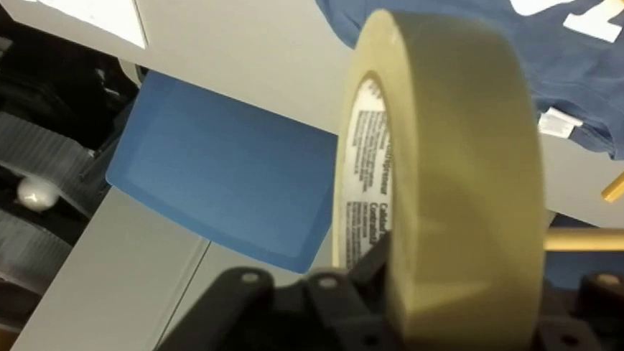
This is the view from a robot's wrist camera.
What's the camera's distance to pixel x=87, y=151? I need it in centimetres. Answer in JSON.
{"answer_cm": 208.6}

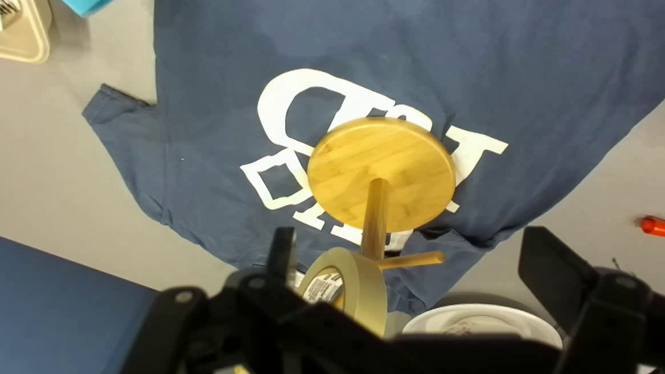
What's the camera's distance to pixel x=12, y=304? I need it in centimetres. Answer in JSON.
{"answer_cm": 89.3}

